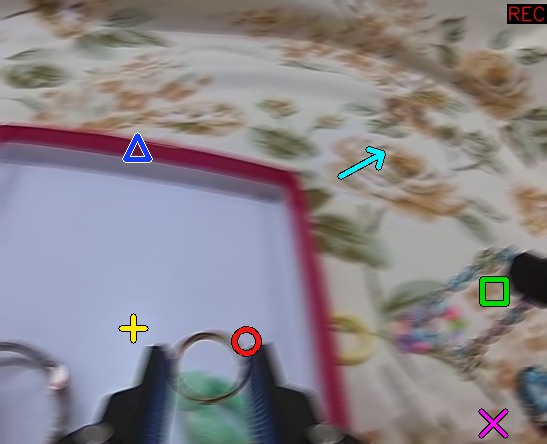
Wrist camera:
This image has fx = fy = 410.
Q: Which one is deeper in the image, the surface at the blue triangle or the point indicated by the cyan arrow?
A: The point indicated by the cyan arrow
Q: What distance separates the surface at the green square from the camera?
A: 32.6 cm
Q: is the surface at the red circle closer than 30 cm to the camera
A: Yes
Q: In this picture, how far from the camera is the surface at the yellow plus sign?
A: 19.5 cm
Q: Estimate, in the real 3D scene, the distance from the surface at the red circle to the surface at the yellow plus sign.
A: 6.1 cm
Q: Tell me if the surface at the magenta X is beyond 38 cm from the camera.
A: No
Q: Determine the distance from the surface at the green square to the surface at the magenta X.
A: 13.3 cm
